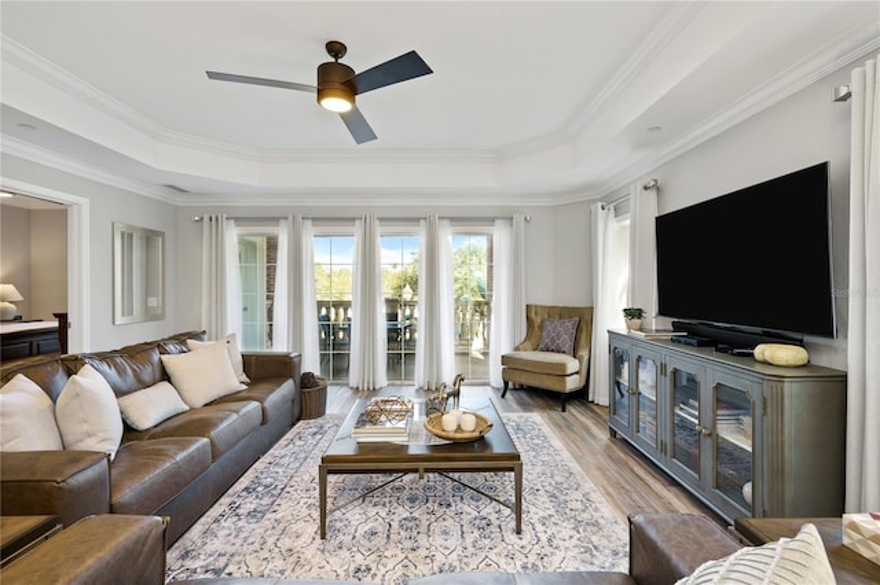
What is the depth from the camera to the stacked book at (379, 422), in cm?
252.9
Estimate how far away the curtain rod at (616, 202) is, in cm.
437.1
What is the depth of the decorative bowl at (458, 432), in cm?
233.0
